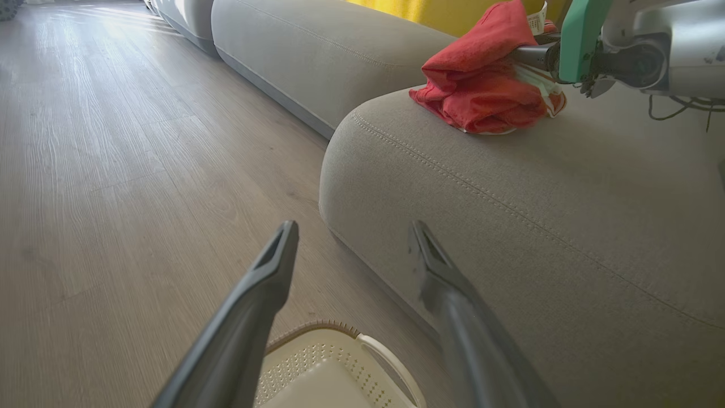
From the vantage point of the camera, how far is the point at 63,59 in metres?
1.31

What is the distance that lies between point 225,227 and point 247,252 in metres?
0.10

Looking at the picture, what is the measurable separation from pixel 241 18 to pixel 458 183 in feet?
3.82

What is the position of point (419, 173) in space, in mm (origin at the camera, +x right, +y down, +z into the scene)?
(77, -29, 360)

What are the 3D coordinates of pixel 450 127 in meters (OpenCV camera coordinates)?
(0.124, -0.094, 0.380)

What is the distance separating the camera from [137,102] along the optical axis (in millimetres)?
1051

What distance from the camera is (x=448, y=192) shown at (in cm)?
33.6

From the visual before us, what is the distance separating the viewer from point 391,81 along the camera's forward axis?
0.69 meters

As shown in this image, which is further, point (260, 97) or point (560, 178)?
point (260, 97)

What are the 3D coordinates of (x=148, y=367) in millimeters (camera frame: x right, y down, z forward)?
(-334, 272, 422)

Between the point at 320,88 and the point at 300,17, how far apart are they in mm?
264

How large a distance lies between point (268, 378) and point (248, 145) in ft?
2.42

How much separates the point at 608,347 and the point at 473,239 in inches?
6.35

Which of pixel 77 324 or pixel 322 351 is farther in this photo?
pixel 77 324

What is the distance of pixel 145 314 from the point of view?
1.580 feet

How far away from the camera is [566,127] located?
400 mm

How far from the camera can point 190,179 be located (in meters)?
0.76

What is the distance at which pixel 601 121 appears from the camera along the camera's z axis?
440 millimetres

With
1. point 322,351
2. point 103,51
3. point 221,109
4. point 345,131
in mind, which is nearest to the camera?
point 322,351

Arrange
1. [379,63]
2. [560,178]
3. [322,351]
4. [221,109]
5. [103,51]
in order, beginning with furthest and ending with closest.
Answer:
[103,51] > [221,109] > [379,63] > [322,351] > [560,178]

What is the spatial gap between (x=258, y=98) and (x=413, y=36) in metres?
0.71

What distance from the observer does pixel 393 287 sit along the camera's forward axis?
0.46 meters
